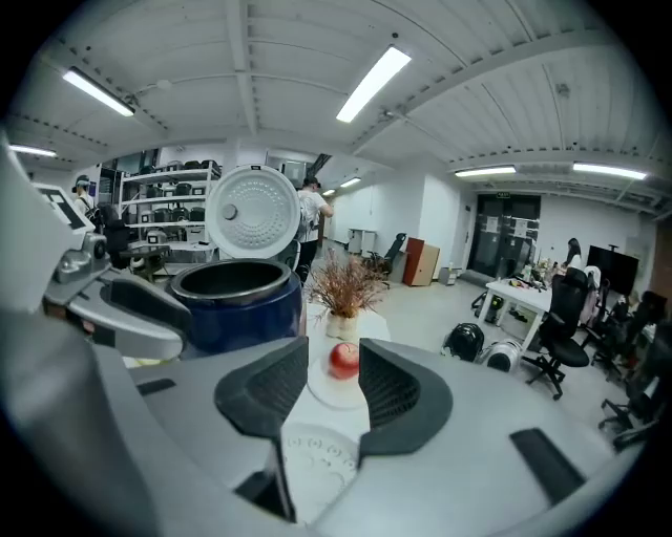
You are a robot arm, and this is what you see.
I need to know which is nearer the camera, pixel x=476, y=259 or pixel x=419, y=310. -> Pixel x=419, y=310.
In this picture, how far from the camera is the dried plant at x=342, y=286? -> 38 cm.
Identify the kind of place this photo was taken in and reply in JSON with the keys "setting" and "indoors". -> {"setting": "workshop or office space", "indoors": true}
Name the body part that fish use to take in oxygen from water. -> Fish use their gills to take in oxygen from water.
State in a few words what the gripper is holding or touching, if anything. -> Nothing, as far as can be seen
So how far away from us is the cooker at x=236, y=299 in this picture? -> 19 cm.
Please report the distance between the lens and pixel x=261, y=123. -> 214 cm.
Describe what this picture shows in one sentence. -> A gripper's dark jaws are on either side of a red apple on a white plate, with a blue pot with its lid open and a vase of dried plants nearby, in a large white room with desks, chairs, shelves and a few people.
